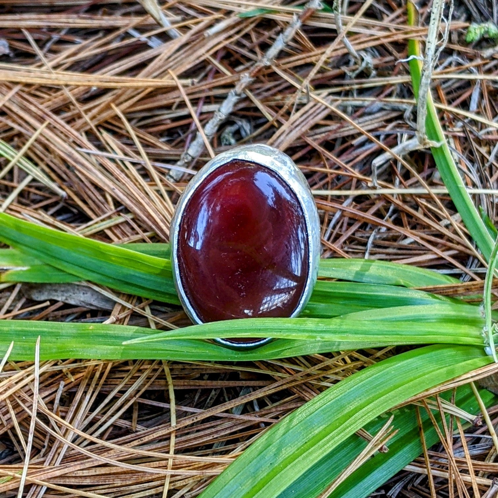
Give me the direct distance from the green grass blade at (x=350, y=328) to the silver bezel setting at (x=301, y=194). [millimetres] Use a full sentence. The distance separating the green grass blade at (x=350, y=328) and the silver bezel setting at (x=301, y=194) is roughly 22 millimeters.
Find the distance between the spot at pixel (x=221, y=331) and the ring at (x=246, y=240). [millimetres] Use a full sentence. A straight line from the spot at pixel (x=221, y=331) to the ring at (x=246, y=240) would be 14 millimeters long.
Tell me which of the spot at pixel (x=84, y=79) and the green grass blade at (x=350, y=328) is more distant from the lens. Use a full sentence. Of the pair the spot at pixel (x=84, y=79) and the green grass blade at (x=350, y=328), the one farther out is the spot at pixel (x=84, y=79).
How far away from the viewer does the silver bezel setting at (x=301, y=194) sit in millimetres? Use a full sentence. The silver bezel setting at (x=301, y=194) has a depth from the camera of 112 millimeters.
distance from camera to the ring at (x=246, y=240) in millimetres? Use a full sentence. Along the camera's viewing axis, the ring at (x=246, y=240) is 108 millimeters out.
